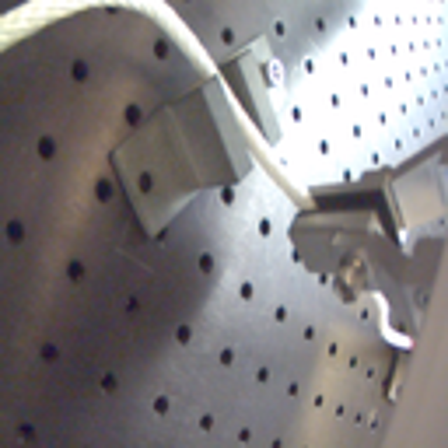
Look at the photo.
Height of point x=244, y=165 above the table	0.027m
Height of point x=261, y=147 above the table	0.026m
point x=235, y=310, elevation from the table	0.000m
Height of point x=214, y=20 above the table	0.000m
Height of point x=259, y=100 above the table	0.027m
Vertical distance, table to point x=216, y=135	0.024m
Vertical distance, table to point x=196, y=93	0.024m
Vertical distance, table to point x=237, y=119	0.023m
